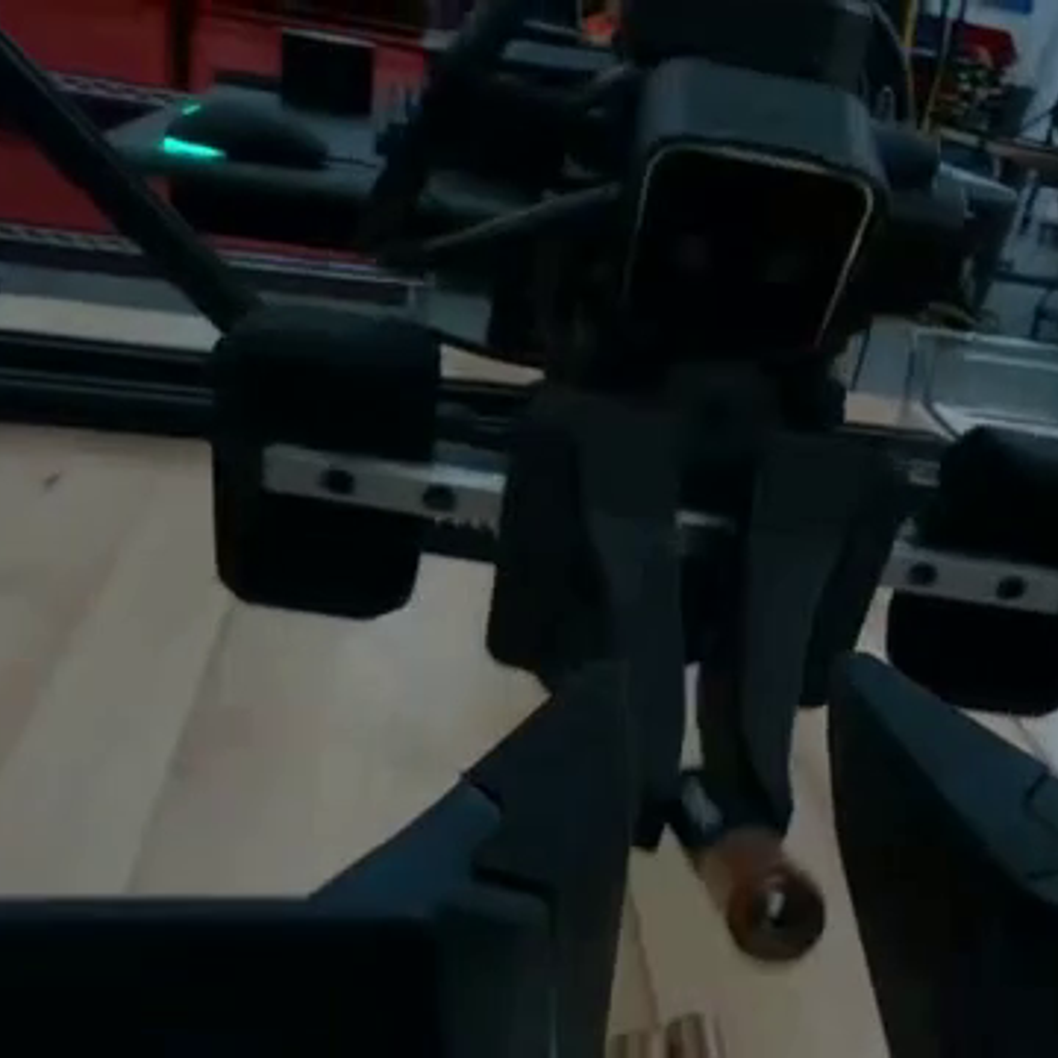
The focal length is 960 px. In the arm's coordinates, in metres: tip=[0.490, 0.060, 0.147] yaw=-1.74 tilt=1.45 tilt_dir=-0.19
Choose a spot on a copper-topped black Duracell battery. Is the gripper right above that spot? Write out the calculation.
Copper-topped black Duracell battery: pixel (765, 894)
Spot straight below the gripper: (674, 832)
Offset right in the image ≈ 0.007 m
Offset up in the image ≈ -0.014 m
Image right, in the arm's axes = (cos(yaw), sin(yaw)) = (cos(-1.74), sin(-1.74)) = (-0.168, -0.986)
Image up, in the arm's axes = (-sin(yaw), cos(yaw)) = (0.986, -0.168)
Move = offset right · image right + offset up · image up = 0.007 · (-0.168, -0.986) + (-0.014) · (0.986, -0.168) = (-0.015, -0.005) m
Target = tip + move = (0.490, 0.060) + (-0.015, -0.005) = (0.475, 0.055) m
Distance to move = √((-0.015)² + (-0.005)²) = 0.016 m
Lined up (within 0.02 m)? 0.016 < 0.02, so yes
